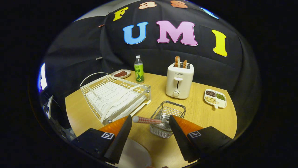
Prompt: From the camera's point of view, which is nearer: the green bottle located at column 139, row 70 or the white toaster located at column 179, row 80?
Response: white toaster

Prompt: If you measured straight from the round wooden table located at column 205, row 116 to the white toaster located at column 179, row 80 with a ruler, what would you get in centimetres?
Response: 21.5

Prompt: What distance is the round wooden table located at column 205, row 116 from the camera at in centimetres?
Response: 23.9

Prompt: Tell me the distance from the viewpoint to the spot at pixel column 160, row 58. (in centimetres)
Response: 63.6

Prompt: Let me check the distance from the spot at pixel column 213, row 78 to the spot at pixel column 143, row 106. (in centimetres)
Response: 67.0

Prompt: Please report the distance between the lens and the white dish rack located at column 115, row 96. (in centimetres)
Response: 37.6

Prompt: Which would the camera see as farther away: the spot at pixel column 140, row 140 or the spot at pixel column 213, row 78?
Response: spot at pixel column 213, row 78

